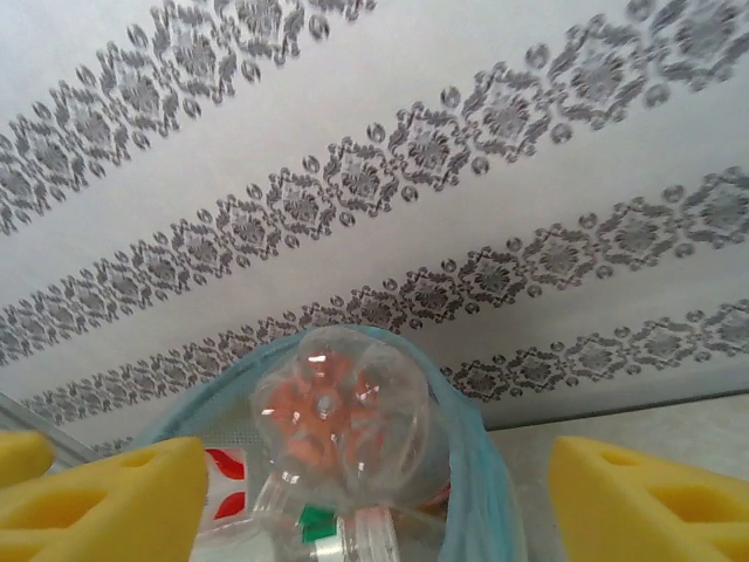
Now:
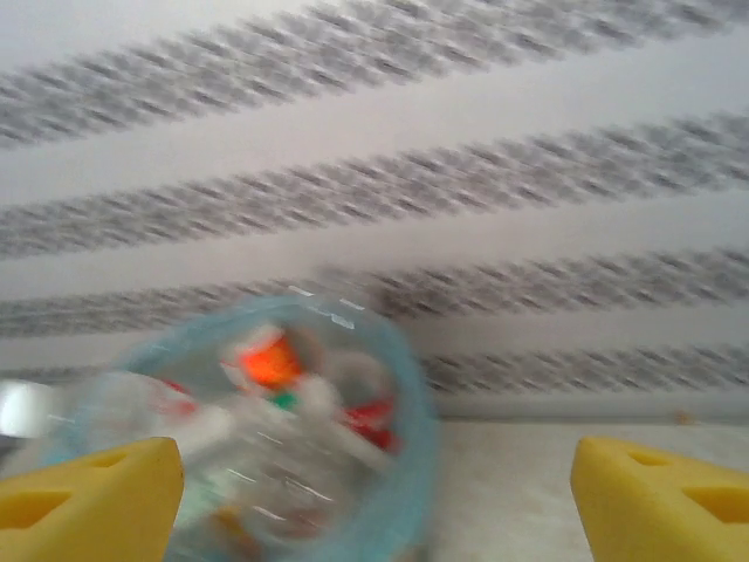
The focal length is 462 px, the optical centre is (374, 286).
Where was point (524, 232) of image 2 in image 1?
[587, 169]
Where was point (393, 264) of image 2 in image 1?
[427, 254]
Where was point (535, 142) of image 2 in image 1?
[567, 39]
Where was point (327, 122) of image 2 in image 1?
[289, 106]
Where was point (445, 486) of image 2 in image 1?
hidden
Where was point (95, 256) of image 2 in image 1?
[118, 326]
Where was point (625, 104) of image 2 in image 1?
out of view
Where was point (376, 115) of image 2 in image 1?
[343, 76]
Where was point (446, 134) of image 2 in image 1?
[440, 70]
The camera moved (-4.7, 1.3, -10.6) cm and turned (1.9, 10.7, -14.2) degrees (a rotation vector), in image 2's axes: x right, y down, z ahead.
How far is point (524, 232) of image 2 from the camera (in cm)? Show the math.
In image 1: (587, 169)
Lens distortion: small
Corrected for the turn = (587, 169) rotated by (-1.9, -10.7, 14.2) degrees = (508, 234)
Disparity in x = 508 - 524 = -16 px
Pixels from centre = 508 - 374 = 134 px
Depth = (focal length · move right - pixels from centre · move ahead) / disparity = (462 · (-4.7) - 134 · (-10.6)) / (-16) = (-2171.4 - (-1420.4)) / (-16) = -751 / (-16) = 46.9 cm
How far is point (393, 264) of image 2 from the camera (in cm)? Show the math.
In image 1: (427, 254)
Lens distortion: small
Corrected for the turn = (427, 254) rotated by (-1.9, -10.7, 14.2) degrees = (346, 273)
Disparity in x = 346 - 393 = -47 px
Pixels from centre = 346 - 374 = -28 px
Depth = (focal length · move right - pixels from centre · move ahead) / disparity = (462 · (-4.7) - (-28) · (-10.6)) / (-47) = (-2171.4 - 296.8) / (-47) = -2468.2 / (-47) = 52.5 cm
